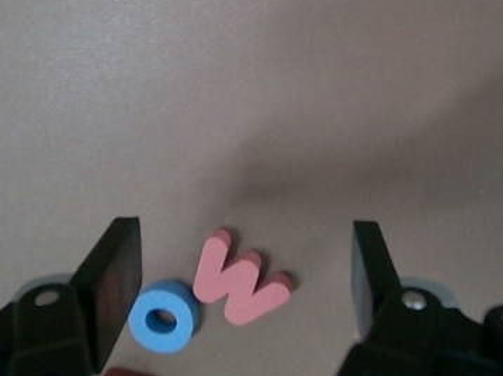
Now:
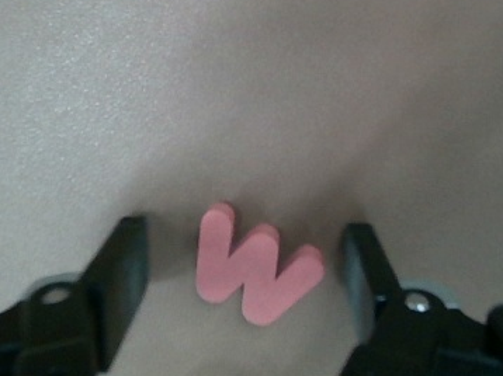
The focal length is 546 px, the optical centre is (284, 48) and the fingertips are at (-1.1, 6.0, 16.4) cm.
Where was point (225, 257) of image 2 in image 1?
[218, 272]
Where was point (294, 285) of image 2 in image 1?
[266, 301]
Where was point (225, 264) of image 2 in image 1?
[217, 277]
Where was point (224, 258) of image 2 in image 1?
[217, 272]
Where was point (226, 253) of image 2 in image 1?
[220, 269]
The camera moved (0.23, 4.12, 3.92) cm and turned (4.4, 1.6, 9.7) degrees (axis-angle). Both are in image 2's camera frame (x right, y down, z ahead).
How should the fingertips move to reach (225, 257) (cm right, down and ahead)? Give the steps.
Match in image 1: (218, 272)
Lens distortion: small
Corrected for the turn = (218, 272) rotated by (-4.4, -1.6, -9.7) degrees = (244, 333)
Shift in y = 333 − 257 = 76 px
Pixels from centre = 333 − 48 = 285 px
Depth = (focal length × move down − pixels from centre × move ahead) ÷ shift = (546 × 4.12 − 285 × 3.92) ÷ 76 = (2249.52 − 1117.2) ÷ 76 = 1132.32 ÷ 76 = 14.9 cm
Right of the camera = (x − centre x) × depth ÷ focal length = (225 − 284) × 14.9 ÷ 546 = -1.6 cm
Down from the camera = (y − centre y) × depth ÷ focal length = (257 − 48) × 14.9 ÷ 546 = 5.7 cm
From the fingertips = (right, down, depth) − fingertips = (-1.6, 5.7, 14.9) − (-1.1, 6.0, 16.4) = (-0.5, -0.3, -1.5) cm
Between the fingers? yes
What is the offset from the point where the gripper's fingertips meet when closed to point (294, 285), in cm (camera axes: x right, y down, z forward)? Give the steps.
Match in image 1: (266, 301)
Lens distortion: small
Corrected for the turn = (266, 301) rotated by (-4.4, -1.6, -9.7) degrees = (298, 354)
Shift in y = 354 − 285 = 69 px
Pixels from centre = 354 − 48 = 306 px
Depth = (focal length × move down − pixels from centre × move ahead) ÷ shift = (546 × 4.12 − 306 × 3.92) ÷ 69 = (2249.52 − 1199.52) ÷ 69 = 1050 ÷ 69 = 15.2 cm
Right of the camera = (x − centre x) × depth ÷ focal length = (294 − 284) × 15.2 ÷ 546 = 0.3 cm
Down from the camera = (y − centre y) × depth ÷ focal length = (285 − 48) × 15.2 ÷ 546 = 6.6 cm
From the fingertips = (right, down, depth) − fingertips = (0.3, 6.6, 15.2) − (-1.1, 6.0, 16.4) = (1.4, 0.6, -1.2) cm
Between the fingers? yes
